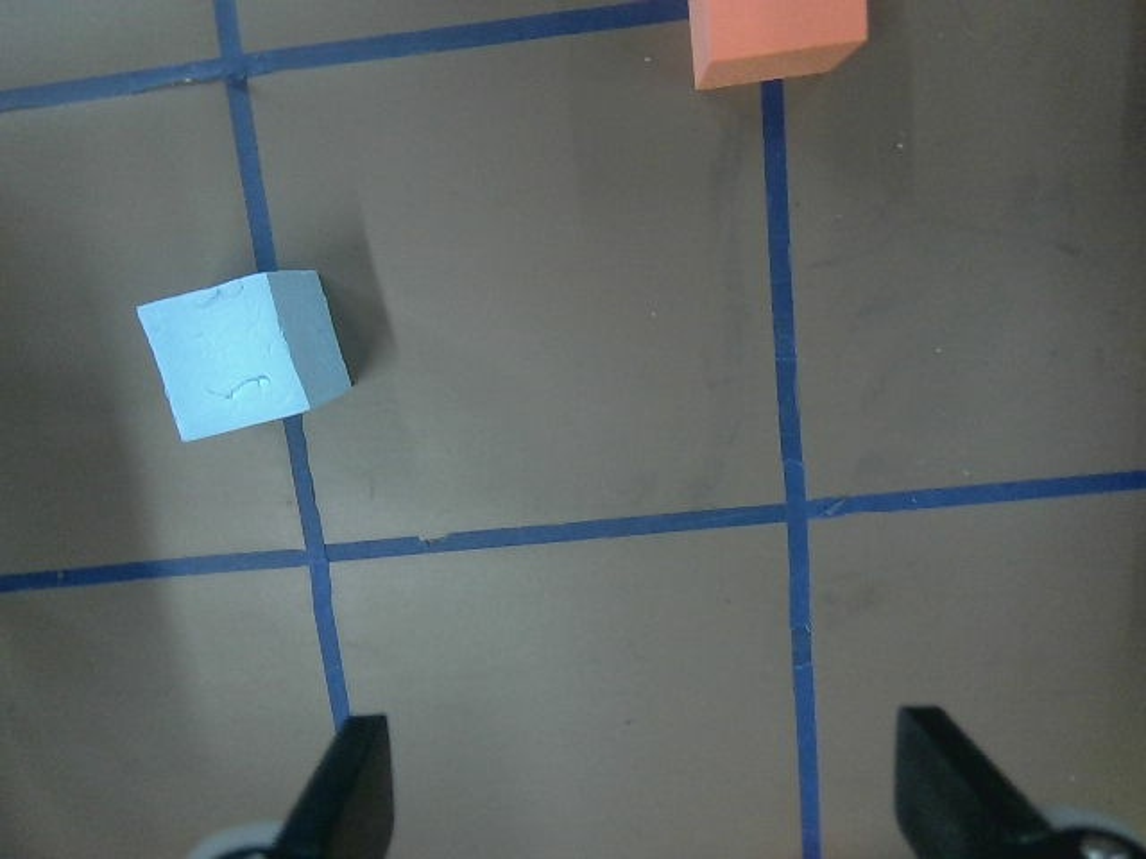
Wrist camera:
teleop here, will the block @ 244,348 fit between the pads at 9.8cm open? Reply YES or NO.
YES

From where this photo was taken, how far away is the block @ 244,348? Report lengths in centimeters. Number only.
34.8

